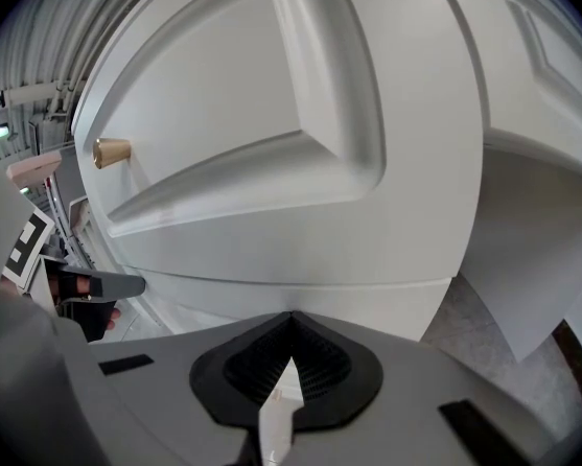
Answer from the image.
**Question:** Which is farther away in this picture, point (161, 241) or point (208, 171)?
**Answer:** point (161, 241)

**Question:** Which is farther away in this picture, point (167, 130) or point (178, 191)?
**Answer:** point (178, 191)

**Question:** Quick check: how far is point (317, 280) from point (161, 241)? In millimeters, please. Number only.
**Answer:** 122

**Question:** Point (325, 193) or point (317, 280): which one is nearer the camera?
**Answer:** point (325, 193)

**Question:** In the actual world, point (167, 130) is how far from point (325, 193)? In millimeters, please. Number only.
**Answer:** 91

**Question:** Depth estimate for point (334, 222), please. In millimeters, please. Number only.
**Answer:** 66

